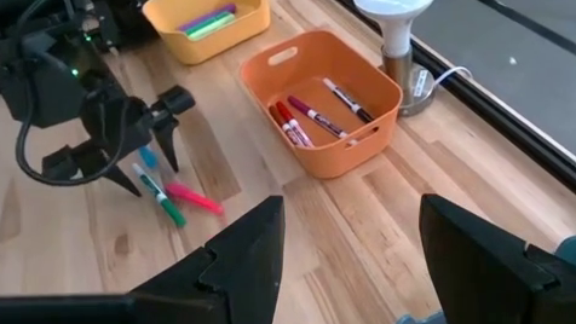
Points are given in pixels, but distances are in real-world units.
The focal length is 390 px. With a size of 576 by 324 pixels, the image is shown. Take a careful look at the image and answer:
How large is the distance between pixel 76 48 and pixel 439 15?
2.055 m

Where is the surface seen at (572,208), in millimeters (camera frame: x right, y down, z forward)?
(306, 50, 398)

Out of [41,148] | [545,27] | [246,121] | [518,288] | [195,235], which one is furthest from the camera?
[545,27]

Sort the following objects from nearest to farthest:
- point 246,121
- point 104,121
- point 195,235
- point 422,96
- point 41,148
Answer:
point 104,121, point 195,235, point 422,96, point 246,121, point 41,148

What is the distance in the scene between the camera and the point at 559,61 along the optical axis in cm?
166.4

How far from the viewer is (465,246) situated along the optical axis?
7.7 centimetres

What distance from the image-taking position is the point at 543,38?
1774mm

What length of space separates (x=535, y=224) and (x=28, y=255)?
1.925 feet

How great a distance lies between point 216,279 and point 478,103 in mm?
517

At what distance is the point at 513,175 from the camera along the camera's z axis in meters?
0.436

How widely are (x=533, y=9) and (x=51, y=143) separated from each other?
2.240 meters

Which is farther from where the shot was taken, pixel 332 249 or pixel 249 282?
pixel 332 249

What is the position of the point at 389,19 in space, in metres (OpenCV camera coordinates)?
(0.111, -0.156, 0.416)

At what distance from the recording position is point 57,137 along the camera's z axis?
0.638m

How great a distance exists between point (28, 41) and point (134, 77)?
13.93 inches

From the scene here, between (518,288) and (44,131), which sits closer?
(518,288)

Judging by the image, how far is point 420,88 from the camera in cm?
52.2

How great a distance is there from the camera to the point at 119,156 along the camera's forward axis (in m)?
0.431

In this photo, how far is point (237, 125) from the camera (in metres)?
0.577

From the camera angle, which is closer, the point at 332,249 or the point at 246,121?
the point at 332,249

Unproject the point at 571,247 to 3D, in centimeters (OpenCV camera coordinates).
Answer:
(23.5, 7.1, 30.8)

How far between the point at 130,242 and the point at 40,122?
17.8cm

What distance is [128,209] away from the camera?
0.520 metres
